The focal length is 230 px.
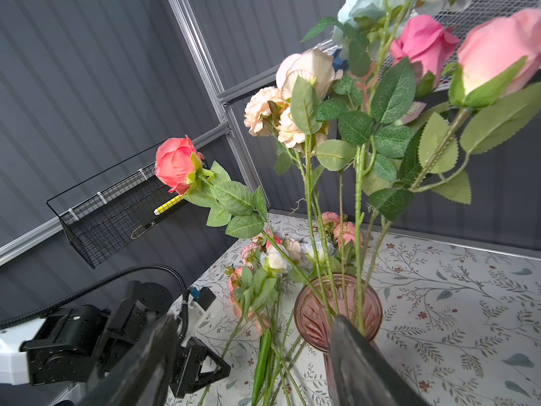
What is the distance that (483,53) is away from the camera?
0.528 ft

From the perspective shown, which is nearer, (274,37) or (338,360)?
(338,360)

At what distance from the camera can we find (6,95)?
463 mm

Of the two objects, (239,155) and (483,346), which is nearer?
(483,346)

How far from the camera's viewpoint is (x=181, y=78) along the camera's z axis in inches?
28.85

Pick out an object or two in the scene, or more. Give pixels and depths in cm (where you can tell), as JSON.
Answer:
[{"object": "pink ribbed glass vase", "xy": [337, 309]}, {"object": "coral rose", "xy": [177, 165], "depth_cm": 30.0}]

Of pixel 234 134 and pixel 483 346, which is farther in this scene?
pixel 234 134

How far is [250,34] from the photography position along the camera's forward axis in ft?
2.025

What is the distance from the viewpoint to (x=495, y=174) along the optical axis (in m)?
0.467

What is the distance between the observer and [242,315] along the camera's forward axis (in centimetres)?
55.7

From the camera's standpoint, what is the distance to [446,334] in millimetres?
411

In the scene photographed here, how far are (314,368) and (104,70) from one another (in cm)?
84.2

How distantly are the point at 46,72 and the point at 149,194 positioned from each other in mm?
363

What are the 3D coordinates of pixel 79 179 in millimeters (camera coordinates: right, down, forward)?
(-514, -59, 570)

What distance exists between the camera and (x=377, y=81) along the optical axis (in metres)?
0.229

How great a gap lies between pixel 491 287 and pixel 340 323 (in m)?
0.524

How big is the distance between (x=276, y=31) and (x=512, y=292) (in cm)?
69.6

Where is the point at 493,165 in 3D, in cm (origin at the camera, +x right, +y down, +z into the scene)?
(41.7, -6.7, 46.0)
